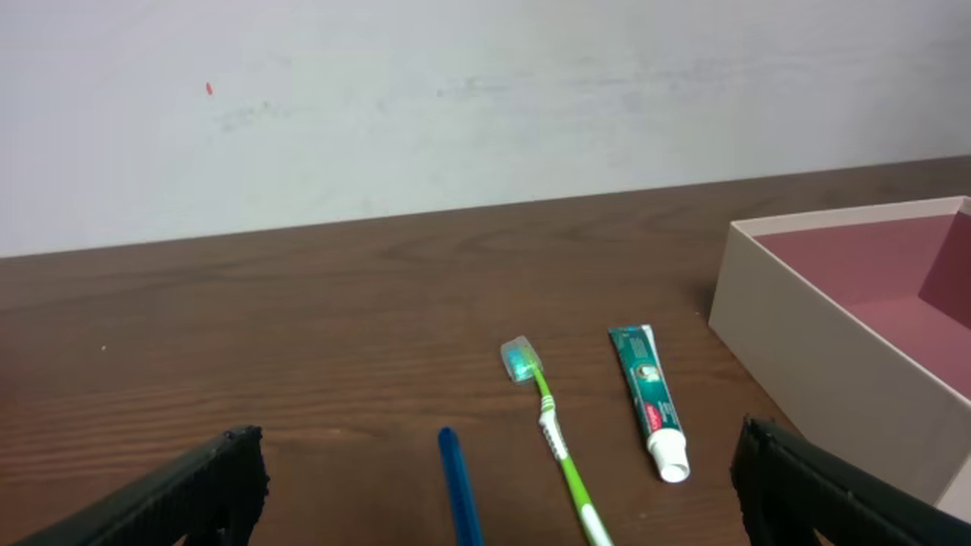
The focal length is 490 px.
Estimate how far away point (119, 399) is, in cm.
36.3
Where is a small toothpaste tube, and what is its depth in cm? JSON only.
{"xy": [631, 338], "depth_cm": 36.7}
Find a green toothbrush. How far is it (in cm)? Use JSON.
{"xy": [521, 358], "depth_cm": 36.3}
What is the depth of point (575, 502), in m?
0.27
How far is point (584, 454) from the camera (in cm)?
30.1
